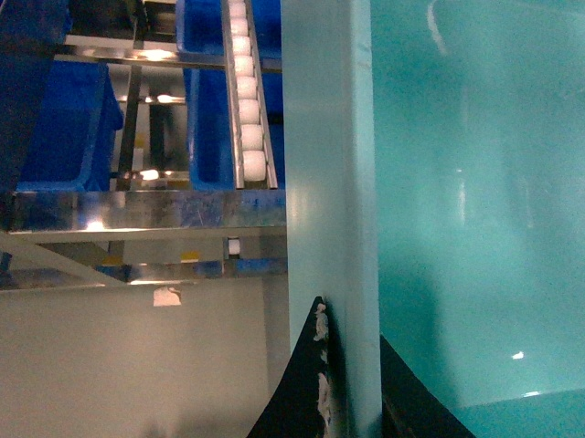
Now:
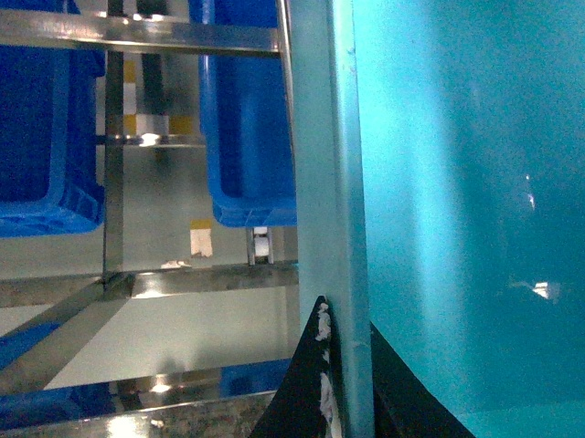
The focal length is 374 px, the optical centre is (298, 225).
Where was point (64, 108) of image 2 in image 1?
[95, 130]
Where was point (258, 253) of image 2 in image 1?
[231, 250]
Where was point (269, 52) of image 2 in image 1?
[217, 65]
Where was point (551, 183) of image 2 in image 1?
hidden
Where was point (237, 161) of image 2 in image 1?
[212, 174]
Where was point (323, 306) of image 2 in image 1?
on the gripper
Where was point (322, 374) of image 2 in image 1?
on the gripper
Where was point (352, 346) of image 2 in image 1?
on the gripper
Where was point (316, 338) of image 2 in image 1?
on the gripper
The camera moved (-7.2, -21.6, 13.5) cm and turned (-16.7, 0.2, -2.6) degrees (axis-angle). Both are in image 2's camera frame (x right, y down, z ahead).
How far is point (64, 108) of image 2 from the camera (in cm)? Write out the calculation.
Match in image 1: (95, 130)
Lens distortion: small
With the camera's turn undone = (95, 130) rotated by (16.7, -0.2, 2.6) degrees = (74, -11)
Parallax in y = -11 - 108 = -119 px
Pixels from centre = -11 - 225 = -236 px
Depth = (focal length · move down - pixels from centre · move ahead) / parallax = (374 · (-21.6) - (-236) · 13.5) / (-119) = (-8078.4 - (-3186)) / (-119) = -4892.4 / (-119) = 41.1 cm
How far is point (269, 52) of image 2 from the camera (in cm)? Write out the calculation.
Match in image 1: (217, 65)
Lens distortion: small
With the camera's turn undone = (217, 65) rotated by (16.7, -0.2, 2.6) degrees = (211, -92)
Parallax in y = -92 - 52 = -144 px
Pixels from centre = -92 - 225 = -317 px
Depth = (focal length · move down - pixels from centre · move ahead) / parallax = (374 · (-21.6) - (-317) · 13.5) / (-144) = (-8078.4 - (-4279.5)) / (-144) = -3798.9 / (-144) = 26.4 cm
